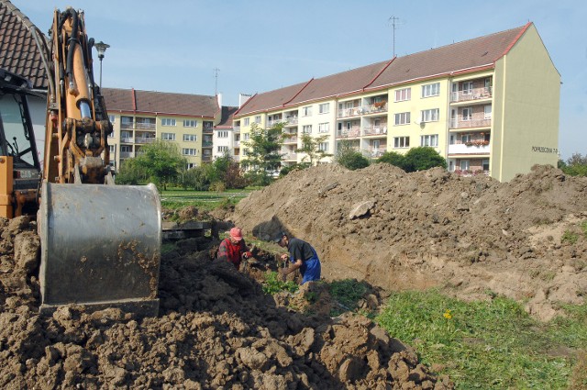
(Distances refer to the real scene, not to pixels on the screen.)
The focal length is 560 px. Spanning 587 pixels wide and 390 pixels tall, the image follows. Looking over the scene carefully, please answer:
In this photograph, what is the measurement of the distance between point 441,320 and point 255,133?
133 feet

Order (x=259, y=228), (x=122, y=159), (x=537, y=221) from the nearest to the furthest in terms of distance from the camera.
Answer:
(x=537, y=221)
(x=259, y=228)
(x=122, y=159)

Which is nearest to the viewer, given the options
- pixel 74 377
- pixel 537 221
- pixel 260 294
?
pixel 74 377

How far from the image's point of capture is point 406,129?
4584 cm

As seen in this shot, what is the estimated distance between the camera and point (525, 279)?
9.47m

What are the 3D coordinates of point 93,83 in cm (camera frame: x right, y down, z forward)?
(-228, -127, 641)

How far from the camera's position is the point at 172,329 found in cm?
459

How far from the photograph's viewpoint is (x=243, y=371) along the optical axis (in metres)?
4.38

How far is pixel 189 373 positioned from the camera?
4230 mm

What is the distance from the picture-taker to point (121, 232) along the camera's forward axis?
4.59 meters

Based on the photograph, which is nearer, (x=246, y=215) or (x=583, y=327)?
(x=583, y=327)

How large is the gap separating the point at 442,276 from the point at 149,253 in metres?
7.03

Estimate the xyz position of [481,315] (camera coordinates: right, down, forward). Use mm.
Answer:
(2754, 1764, 8289)

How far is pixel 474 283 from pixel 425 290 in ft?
2.93

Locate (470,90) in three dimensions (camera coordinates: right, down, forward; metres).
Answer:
(12.68, -7.51, 40.56)

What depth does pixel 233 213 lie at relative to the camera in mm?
18906

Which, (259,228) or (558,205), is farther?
(259,228)

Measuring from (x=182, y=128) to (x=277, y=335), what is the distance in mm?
70721

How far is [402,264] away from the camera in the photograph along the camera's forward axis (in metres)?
11.2

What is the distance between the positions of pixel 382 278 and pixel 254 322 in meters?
6.59

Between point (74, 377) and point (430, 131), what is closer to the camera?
point (74, 377)

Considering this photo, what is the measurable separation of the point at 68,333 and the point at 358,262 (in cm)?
844

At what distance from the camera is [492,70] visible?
38281 millimetres
